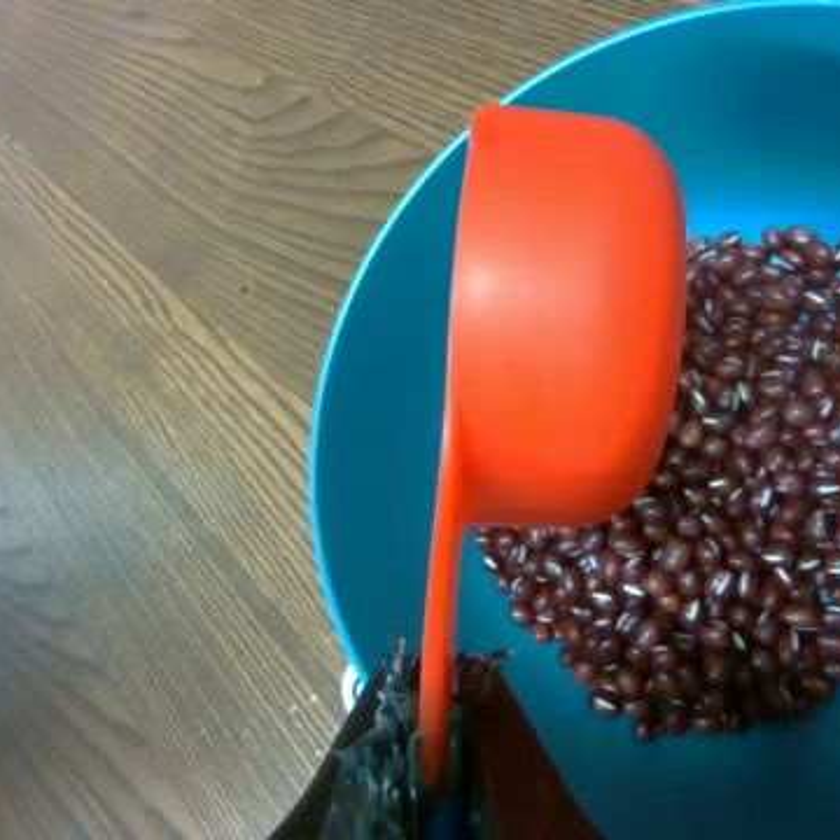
To center the scoop on the tool axis, the gripper moves 14 mm to the right and 50 mm up.
Along where the gripper points, the separation between its tips and the scoop is 19 mm.
